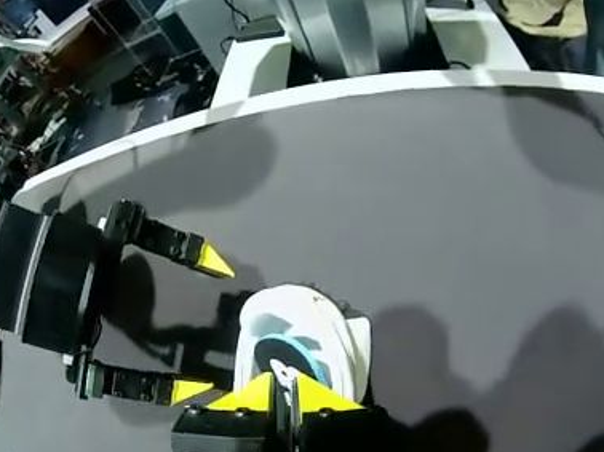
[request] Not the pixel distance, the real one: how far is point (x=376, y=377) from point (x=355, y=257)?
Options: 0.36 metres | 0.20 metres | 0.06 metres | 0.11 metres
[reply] 0.11 metres
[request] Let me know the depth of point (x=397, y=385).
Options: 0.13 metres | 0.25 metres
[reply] 0.25 metres
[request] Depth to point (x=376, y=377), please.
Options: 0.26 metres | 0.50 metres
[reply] 0.26 metres
